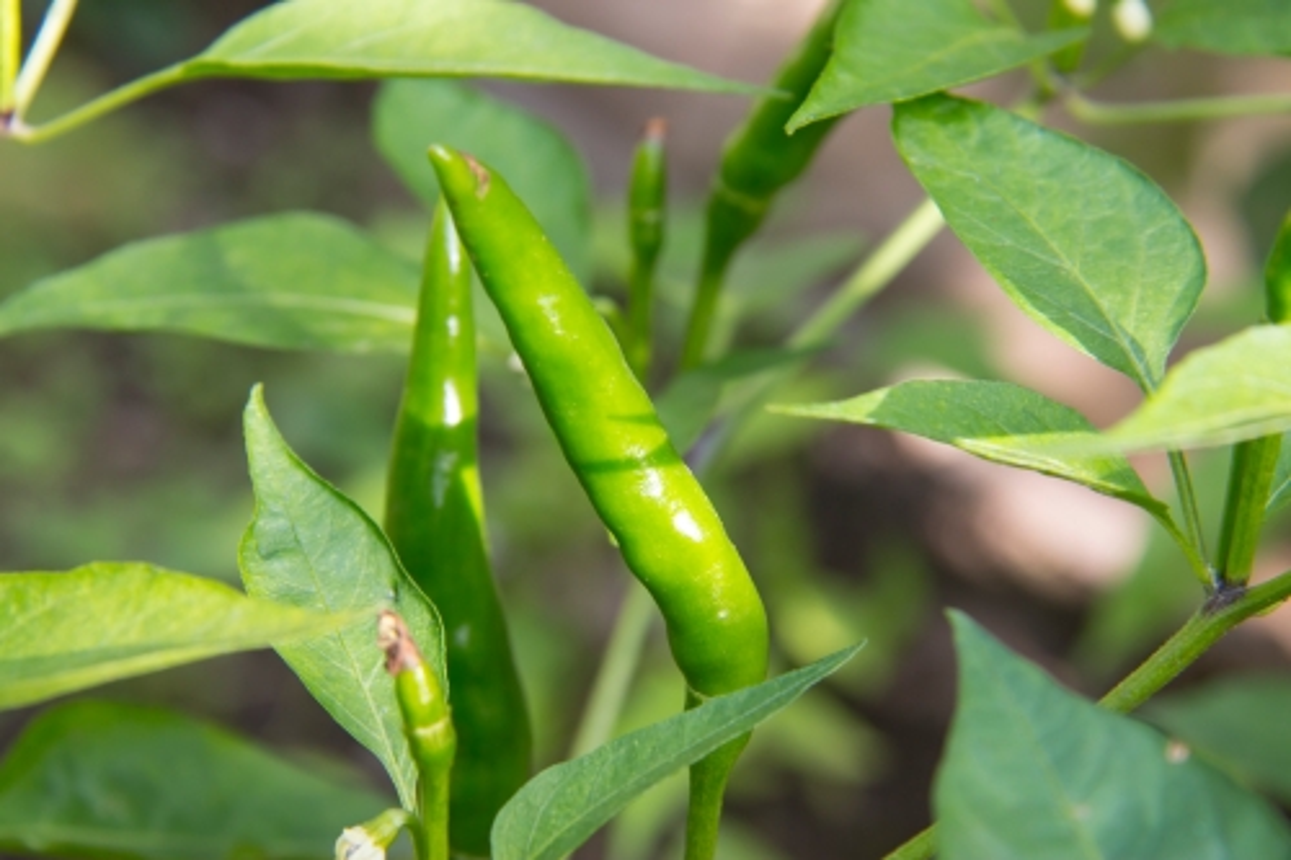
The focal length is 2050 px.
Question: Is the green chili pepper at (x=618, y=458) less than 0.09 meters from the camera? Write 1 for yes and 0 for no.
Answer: 0

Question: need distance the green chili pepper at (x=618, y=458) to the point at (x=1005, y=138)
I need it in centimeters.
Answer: I'd say 4.5 centimeters.

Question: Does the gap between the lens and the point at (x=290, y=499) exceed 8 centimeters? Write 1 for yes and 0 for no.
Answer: 1

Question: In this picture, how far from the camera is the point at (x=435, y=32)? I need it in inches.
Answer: 7.6 inches or so.

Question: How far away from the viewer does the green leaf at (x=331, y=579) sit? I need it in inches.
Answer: Around 6.8 inches.

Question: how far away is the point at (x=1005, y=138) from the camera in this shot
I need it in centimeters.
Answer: Somewhere near 18.3 centimeters.

